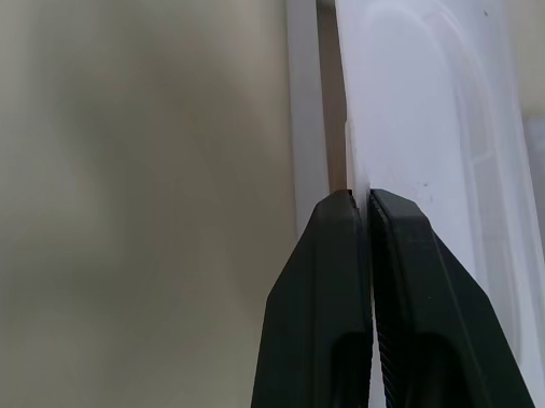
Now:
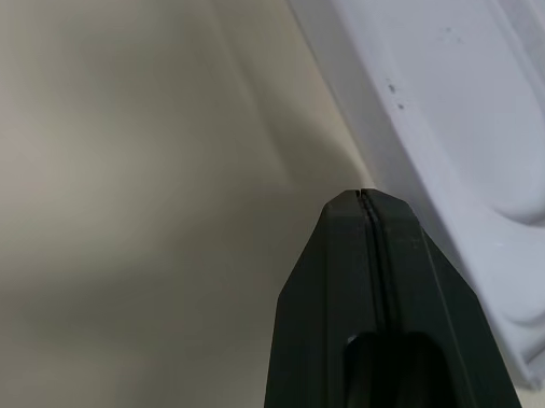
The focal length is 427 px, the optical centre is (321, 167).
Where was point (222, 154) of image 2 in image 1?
[214, 244]
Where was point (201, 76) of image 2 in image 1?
[215, 180]
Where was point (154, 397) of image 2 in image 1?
out of view
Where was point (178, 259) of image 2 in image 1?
[161, 319]
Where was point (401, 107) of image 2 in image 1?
hidden
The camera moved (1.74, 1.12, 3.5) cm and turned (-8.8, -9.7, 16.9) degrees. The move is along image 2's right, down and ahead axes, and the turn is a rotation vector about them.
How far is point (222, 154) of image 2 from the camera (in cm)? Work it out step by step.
Match in image 1: (214, 244)
Lens distortion: small
Without the rotation = (214, 244) rotated by (8.8, 9.7, -16.9) degrees = (305, 193)
Parallax in x = 305 − 222 = 83 px
Pixels from centre = 305 − 321 = -16 px
Depth = (focal length × move right − pixels from centre × move ahead) ÷ parallax = (427 × 1.74 − (-16) × 3.5) ÷ 83 = (742.98 − (-56)) ÷ 83 = 798.98 ÷ 83 = 9.6 cm
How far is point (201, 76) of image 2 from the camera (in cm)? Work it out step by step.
Match in image 1: (215, 180)
Lens distortion: small
Without the rotation = (215, 180) rotated by (8.8, 9.7, -16.9) degrees = (287, 135)
Parallax in x = 287 − 201 = 86 px
Pixels from centre = 287 − 321 = -34 px
Depth = (focal length × move right − pixels from centre × move ahead) ÷ parallax = (427 × 1.74 − (-34) × 3.5) ÷ 86 = (742.98 − (-119)) ÷ 86 = 861.98 ÷ 86 = 10.0 cm
